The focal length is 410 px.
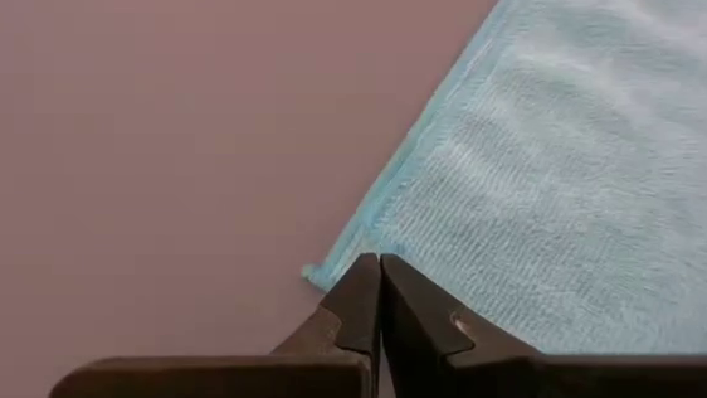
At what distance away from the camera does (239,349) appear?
14.0cm

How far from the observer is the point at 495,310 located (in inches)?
5.72

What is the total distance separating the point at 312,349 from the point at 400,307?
2.6cm

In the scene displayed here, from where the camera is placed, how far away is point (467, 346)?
0.198 ft

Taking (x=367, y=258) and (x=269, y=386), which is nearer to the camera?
(x=269, y=386)

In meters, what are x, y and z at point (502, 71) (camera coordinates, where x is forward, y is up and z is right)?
(0.180, 0.056, 0.065)

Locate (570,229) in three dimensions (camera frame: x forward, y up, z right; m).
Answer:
(0.157, -0.012, 0.083)

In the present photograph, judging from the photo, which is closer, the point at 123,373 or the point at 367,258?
the point at 123,373

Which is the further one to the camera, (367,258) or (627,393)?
(367,258)

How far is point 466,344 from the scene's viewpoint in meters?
0.061

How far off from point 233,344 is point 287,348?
0.300 feet

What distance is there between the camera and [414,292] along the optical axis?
0.081 metres

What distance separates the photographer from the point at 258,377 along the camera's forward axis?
0.035 meters

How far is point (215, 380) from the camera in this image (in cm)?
3.5

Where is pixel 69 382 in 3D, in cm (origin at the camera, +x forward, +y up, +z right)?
(3.5, -1.6, -2.5)

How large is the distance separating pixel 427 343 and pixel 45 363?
142 mm

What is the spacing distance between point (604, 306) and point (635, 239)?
30 mm

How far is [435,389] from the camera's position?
6.2cm

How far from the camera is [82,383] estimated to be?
1.37 inches

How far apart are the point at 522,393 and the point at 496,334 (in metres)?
0.027

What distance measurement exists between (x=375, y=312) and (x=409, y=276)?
0.019 m
